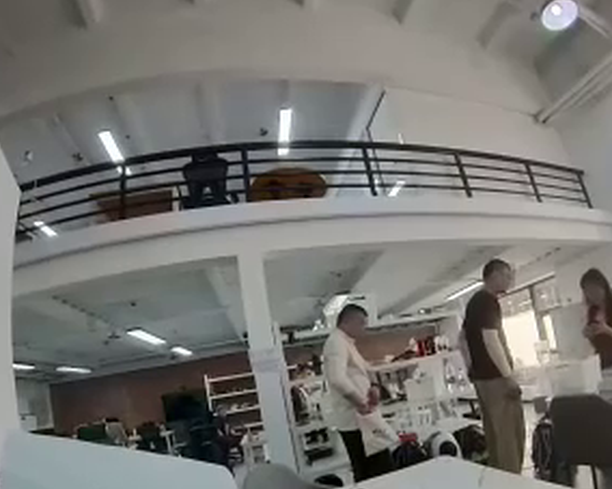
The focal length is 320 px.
### Taking 960 cm as the threshold, is the spot at (591, 261) beyond it from the camera? Return a boolean.
false

### Tell me the distance from the viewpoint to the spot at (151, 194). Use a full sentence.
The range from the camera to the spot at (151, 194) is 355 cm.

### Can you tell how much farther the camera is from the spot at (470, 132) than from the spot at (559, 410)? Use a full sentence.
The depth of the spot at (470, 132) minus the depth of the spot at (559, 410) comes out to 344 cm.

### Camera distance of the spot at (348, 216)? Use a full sentence.
The spot at (348, 216) has a depth from the camera of 327 cm.

### Estimate how far from the lens the spot at (593, 294) is. Use a full sentence.
From the lens, the spot at (593, 294) is about 187 cm away.

